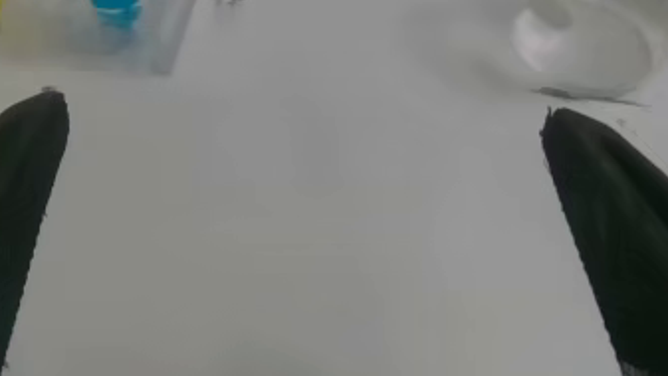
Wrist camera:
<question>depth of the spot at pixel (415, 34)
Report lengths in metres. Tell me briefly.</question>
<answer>0.335 m, roughly.</answer>
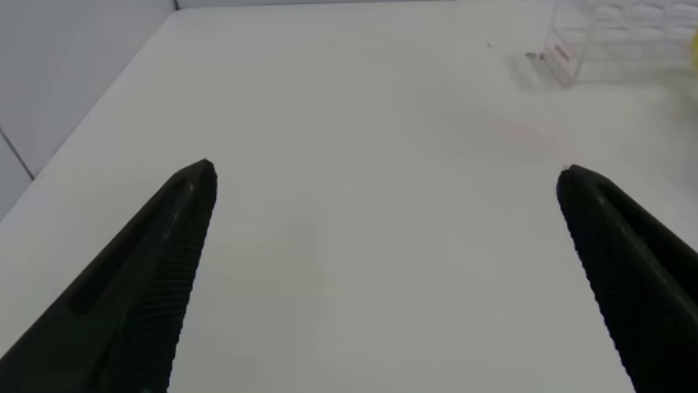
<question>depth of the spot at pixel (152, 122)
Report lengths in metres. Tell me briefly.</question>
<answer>0.406 m, roughly.</answer>
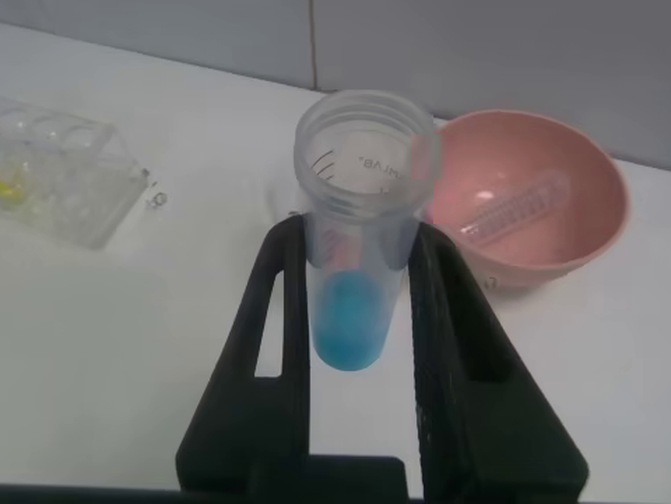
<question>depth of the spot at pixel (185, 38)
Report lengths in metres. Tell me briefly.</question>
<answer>0.510 m, roughly.</answer>
